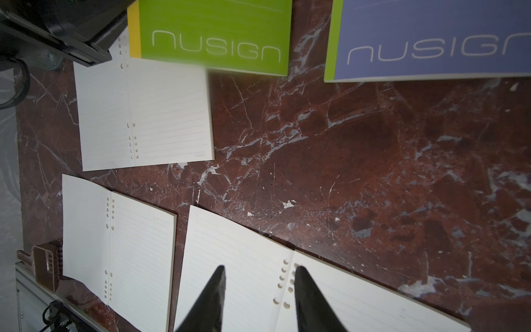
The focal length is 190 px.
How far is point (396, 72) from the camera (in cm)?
15.4
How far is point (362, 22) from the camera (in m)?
0.162
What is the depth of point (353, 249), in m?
0.187
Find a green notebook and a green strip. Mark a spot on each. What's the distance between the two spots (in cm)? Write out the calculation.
Green notebook: pixel (231, 35), depth ≈ 17.6 cm
Green strip: pixel (334, 58), depth ≈ 17.4 cm
Gap across the image ≈ 9.9 cm
Depth gap = 17.6 - 17.4 = 0.2 cm
Straight-line distance = √(gap across the image² + depth gap²) = √(9.9² + 0.2²) = 9.9 cm
